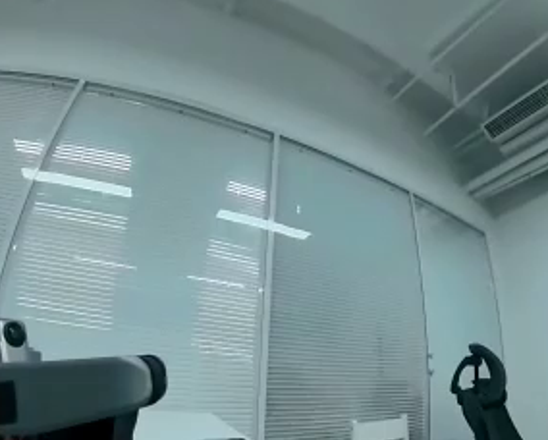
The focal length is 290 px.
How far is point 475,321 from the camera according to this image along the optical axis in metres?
1.836

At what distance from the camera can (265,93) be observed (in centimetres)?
185.0

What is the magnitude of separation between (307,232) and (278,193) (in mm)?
249

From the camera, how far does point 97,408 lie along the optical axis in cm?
9.5

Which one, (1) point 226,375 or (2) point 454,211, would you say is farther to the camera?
(2) point 454,211

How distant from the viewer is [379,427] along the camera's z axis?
3.504 feet

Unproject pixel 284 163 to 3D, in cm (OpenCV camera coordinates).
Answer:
(5.8, -31.7, 165.3)

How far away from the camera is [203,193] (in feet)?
4.491

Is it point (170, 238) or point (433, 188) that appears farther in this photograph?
point (433, 188)

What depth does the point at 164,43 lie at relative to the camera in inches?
67.53

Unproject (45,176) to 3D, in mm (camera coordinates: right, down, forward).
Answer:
(-966, -231, 1102)

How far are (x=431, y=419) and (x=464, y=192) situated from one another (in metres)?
2.081

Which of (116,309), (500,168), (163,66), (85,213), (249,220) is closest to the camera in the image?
(116,309)

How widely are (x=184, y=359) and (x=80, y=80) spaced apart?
1473 millimetres

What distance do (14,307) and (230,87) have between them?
5.113 feet

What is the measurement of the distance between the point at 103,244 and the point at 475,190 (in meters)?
2.962

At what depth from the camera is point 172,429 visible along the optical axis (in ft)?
1.953

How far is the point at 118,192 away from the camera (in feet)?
3.965

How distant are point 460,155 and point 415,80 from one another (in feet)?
3.476

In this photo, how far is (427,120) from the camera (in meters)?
2.656

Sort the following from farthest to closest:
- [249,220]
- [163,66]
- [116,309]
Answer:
1. [163,66]
2. [249,220]
3. [116,309]

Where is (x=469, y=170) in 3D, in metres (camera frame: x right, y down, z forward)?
(1.970, -0.586, 2.703)
